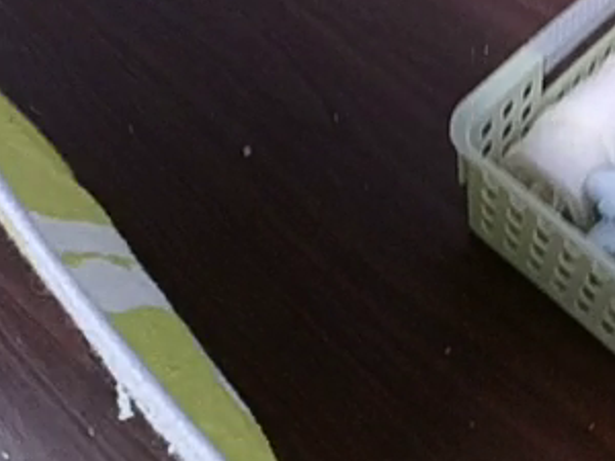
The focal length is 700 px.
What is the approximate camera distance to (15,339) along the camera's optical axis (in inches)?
14.38

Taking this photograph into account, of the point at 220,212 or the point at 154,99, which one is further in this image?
the point at 154,99

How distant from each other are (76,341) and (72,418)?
0.140 ft

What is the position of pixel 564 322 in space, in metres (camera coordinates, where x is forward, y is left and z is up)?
(0.319, -0.124, -0.044)

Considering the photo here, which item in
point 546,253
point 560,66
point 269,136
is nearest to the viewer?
point 546,253

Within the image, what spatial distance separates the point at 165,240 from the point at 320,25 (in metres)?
0.17

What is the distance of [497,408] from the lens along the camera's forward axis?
30.6cm

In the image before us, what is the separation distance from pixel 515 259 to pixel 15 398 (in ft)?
0.89

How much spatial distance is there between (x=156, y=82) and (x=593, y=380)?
12.17 inches

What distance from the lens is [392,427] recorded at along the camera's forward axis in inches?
12.23

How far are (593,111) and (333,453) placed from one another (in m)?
0.20

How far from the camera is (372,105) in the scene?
0.39 metres

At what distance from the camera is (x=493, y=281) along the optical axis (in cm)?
33.4

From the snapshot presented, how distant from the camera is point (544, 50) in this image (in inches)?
11.44

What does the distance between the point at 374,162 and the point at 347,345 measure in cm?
10.3

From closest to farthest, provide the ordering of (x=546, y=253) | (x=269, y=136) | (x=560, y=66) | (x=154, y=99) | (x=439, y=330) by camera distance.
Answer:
(x=546, y=253) → (x=439, y=330) → (x=560, y=66) → (x=269, y=136) → (x=154, y=99)

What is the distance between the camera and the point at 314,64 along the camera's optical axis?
0.41 meters

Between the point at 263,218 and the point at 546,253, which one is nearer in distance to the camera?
the point at 546,253

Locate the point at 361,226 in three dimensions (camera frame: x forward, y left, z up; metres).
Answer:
(0.360, -0.028, 0.002)

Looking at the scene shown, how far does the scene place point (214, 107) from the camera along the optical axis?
1.350 ft

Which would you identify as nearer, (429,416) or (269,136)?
(429,416)

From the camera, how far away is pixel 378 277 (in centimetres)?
34.6

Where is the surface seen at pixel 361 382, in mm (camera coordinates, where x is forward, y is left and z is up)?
(323, -25, -72)
